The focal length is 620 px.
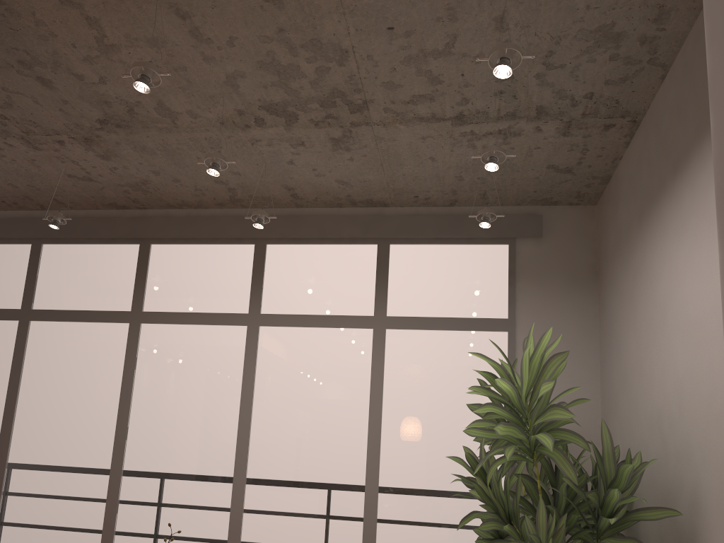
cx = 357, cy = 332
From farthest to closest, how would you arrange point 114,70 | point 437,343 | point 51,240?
point 51,240
point 437,343
point 114,70

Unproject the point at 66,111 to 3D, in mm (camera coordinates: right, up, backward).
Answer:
(-1798, 1363, -3853)

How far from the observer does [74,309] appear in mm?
5284

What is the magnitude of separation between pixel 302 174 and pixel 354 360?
144cm

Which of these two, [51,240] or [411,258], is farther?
[51,240]

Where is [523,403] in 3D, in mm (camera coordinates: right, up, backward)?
(801, -344, -3009)

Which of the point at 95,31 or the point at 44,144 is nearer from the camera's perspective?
the point at 95,31

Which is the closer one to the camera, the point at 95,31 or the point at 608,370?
the point at 95,31

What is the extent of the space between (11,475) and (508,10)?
491 cm

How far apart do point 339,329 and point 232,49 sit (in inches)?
89.8

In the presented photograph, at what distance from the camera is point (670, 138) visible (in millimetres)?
3094

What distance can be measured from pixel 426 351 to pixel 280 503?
159 cm

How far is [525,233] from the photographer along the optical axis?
4.77 metres

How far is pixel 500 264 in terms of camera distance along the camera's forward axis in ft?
15.7

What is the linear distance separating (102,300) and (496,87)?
362 cm

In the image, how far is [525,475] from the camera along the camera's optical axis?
343 cm

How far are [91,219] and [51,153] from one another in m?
1.02

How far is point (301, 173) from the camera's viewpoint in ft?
14.8

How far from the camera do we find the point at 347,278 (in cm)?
496

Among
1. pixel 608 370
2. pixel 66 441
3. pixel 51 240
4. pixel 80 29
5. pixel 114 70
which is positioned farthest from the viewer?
pixel 51 240

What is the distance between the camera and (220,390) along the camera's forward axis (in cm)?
494

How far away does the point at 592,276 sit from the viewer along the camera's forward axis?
4.67m

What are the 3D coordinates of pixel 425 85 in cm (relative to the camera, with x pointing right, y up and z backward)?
(37, 134, -338)
